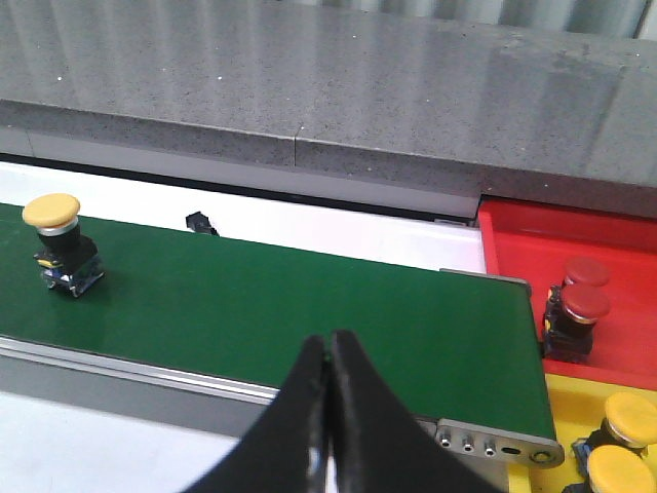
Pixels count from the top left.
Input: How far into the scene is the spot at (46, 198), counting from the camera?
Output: approximately 37.3 cm
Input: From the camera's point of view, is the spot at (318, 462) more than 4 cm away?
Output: yep
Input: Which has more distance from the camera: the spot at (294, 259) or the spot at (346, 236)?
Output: the spot at (346, 236)
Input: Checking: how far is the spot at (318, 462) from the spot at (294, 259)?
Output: approximately 38.5 cm
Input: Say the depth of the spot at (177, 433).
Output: approximately 38.8 cm
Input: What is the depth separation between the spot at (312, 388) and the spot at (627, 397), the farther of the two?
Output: approximately 25.7 cm
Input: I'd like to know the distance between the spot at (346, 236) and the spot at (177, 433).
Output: approximately 29.2 cm
